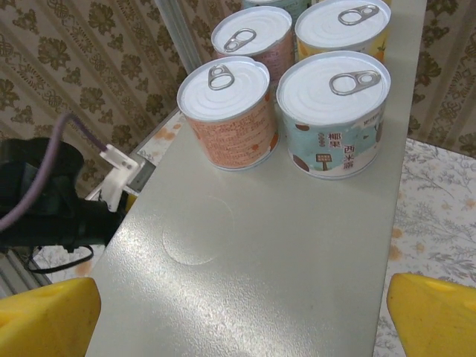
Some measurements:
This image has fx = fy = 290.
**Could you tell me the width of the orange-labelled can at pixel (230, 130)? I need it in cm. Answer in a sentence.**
That'd be about 7 cm.

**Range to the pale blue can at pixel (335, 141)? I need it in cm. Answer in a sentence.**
The depth is 19 cm.

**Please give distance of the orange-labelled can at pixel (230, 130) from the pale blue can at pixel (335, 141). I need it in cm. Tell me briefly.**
~7 cm

